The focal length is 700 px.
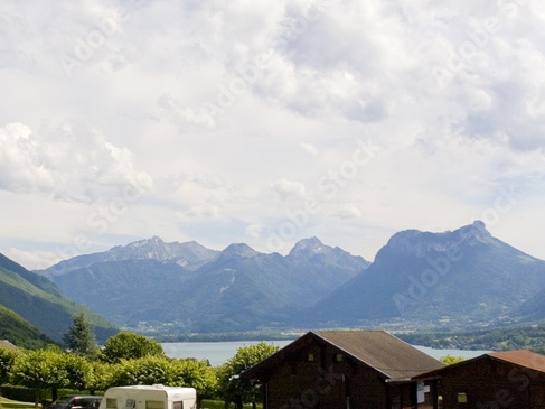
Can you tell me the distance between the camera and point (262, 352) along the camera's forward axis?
5547 centimetres

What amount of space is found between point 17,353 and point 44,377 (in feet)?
55.9

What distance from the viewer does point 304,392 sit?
128ft

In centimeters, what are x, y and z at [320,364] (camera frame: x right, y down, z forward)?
(257, 887, 3894)

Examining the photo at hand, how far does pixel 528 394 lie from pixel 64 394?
44659 millimetres

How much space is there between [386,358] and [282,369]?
19.1ft

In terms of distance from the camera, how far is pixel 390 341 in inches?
1740

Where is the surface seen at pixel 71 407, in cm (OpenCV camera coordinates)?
(-1296, 1308, 4355)

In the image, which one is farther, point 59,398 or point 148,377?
point 59,398

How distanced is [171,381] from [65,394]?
1688cm

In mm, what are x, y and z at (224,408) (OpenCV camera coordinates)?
(-3996, 16770, 56912)

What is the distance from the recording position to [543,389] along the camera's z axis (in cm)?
3478

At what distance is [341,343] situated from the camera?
126ft

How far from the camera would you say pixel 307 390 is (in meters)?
39.1

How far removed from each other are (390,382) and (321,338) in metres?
4.25

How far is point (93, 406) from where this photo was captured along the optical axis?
48.0m

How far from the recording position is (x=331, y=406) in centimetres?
3806

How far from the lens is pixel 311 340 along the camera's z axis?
3923 cm

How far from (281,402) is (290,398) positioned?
682 millimetres
